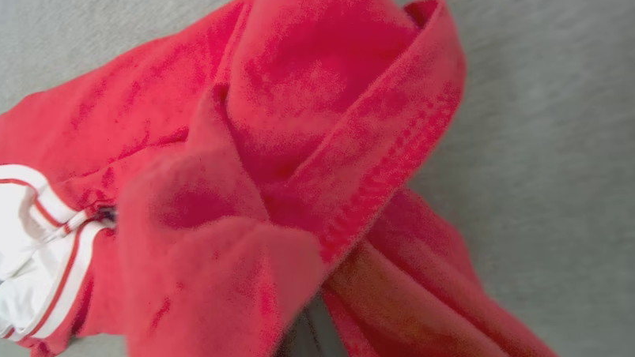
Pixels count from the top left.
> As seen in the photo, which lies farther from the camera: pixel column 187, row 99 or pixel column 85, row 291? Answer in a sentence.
I'd go with pixel column 85, row 291.
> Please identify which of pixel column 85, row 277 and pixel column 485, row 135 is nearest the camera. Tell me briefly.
Going with pixel column 485, row 135.
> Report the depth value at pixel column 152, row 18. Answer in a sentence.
I'd say 201 millimetres.
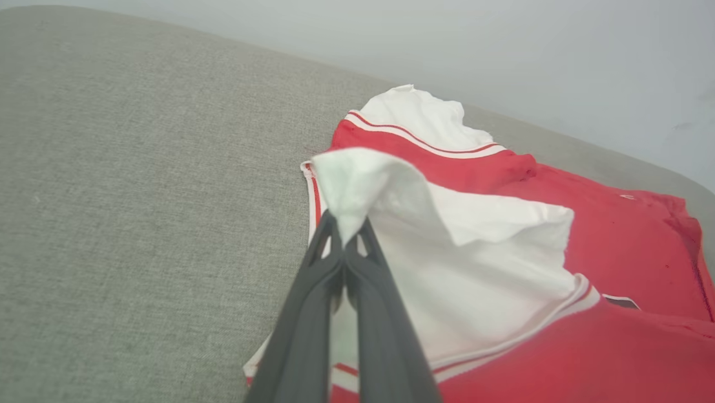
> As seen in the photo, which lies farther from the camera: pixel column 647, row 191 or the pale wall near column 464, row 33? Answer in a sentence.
I'd go with the pale wall near column 464, row 33.
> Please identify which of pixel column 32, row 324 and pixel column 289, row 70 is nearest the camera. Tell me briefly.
Going with pixel column 32, row 324.
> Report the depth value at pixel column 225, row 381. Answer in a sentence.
I'd say 156 millimetres.
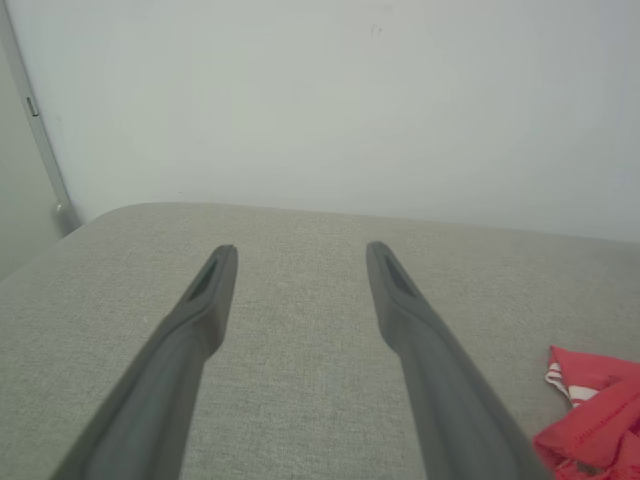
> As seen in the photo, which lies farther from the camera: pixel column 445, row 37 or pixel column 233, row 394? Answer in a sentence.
I'd go with pixel column 445, row 37.
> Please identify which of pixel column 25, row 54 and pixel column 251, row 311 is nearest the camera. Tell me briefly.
Going with pixel column 251, row 311.
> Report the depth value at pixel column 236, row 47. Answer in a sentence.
I'd say 546 millimetres.
